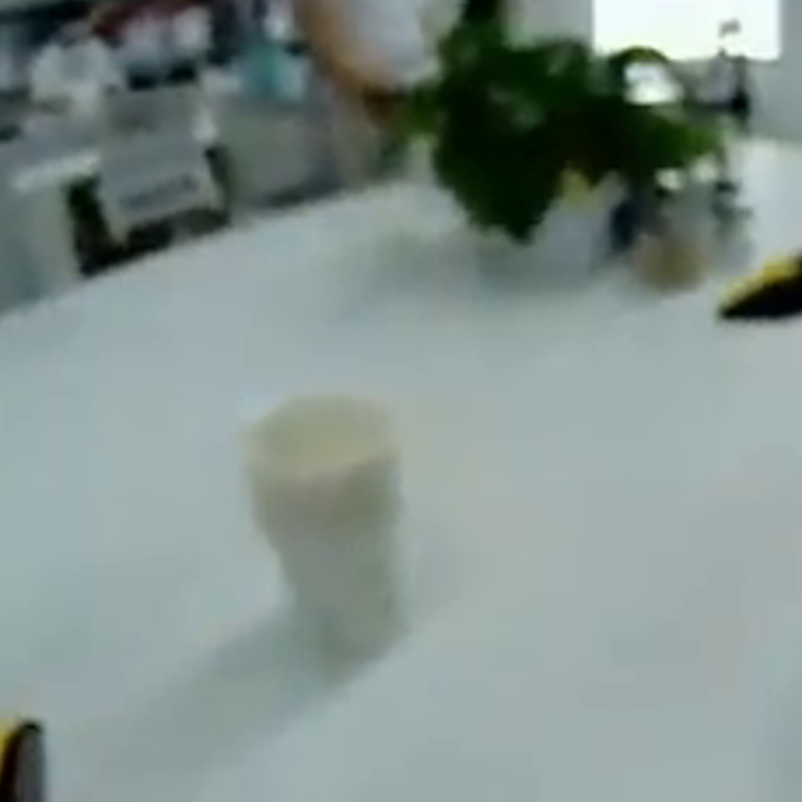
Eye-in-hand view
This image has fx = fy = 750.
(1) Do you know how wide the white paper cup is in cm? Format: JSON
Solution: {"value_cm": 6.1}
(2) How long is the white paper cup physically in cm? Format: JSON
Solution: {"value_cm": 13.2}
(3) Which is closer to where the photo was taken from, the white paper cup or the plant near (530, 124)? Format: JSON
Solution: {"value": "white paper cup"}
